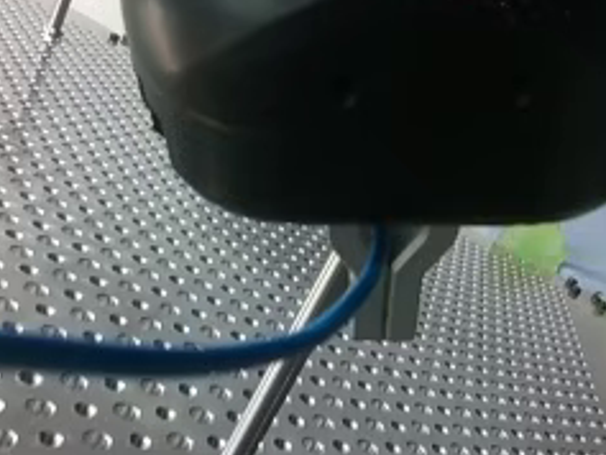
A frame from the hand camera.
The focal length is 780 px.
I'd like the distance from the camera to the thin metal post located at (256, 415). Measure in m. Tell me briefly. Looks like 0.195 m.
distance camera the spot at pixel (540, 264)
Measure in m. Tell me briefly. Around 0.804 m.
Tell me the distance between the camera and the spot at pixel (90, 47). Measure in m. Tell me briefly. 0.731 m, roughly.
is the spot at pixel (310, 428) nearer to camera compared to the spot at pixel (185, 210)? Yes.
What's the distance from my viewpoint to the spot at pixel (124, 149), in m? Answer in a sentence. It's about 0.503 m away.
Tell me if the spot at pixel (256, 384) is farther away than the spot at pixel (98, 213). No.
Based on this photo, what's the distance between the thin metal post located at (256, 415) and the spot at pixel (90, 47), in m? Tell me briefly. About 0.604 m.
